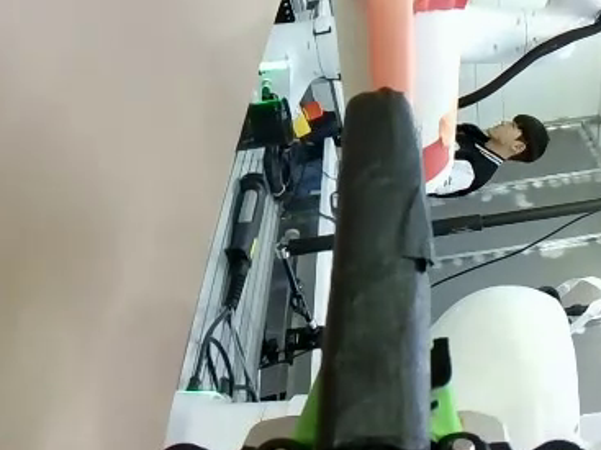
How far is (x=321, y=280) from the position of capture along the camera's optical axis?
3.763 feet

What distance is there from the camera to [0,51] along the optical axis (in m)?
0.204

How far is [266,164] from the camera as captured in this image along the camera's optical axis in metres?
1.131

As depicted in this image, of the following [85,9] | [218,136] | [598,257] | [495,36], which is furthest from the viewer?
[598,257]

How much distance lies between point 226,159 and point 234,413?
20.4 cm

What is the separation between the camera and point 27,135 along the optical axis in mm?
220

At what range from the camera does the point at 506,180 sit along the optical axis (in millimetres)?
4106

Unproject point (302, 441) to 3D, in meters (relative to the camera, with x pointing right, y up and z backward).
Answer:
(0.000, -0.041, -0.107)

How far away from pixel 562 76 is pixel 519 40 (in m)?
3.599

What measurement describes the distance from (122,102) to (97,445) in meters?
0.177

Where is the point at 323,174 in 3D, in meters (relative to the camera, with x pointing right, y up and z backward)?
(0.052, 0.116, -1.360)

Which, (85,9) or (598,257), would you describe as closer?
(85,9)

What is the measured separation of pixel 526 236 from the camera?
3.637 meters

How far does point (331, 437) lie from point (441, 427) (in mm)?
25

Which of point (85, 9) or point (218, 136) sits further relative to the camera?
point (218, 136)

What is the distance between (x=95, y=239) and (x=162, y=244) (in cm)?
7.8

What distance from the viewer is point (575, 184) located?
3.969 metres

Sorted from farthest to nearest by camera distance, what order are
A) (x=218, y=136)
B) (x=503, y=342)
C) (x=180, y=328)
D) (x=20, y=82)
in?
(x=218, y=136) > (x=503, y=342) > (x=180, y=328) > (x=20, y=82)

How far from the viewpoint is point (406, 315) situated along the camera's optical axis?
0.364 ft

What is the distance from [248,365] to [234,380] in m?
0.082

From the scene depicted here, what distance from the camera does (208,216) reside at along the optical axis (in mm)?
423

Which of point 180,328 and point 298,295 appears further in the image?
point 298,295

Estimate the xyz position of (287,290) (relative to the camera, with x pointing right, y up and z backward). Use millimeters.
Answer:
(-25, -123, -1113)
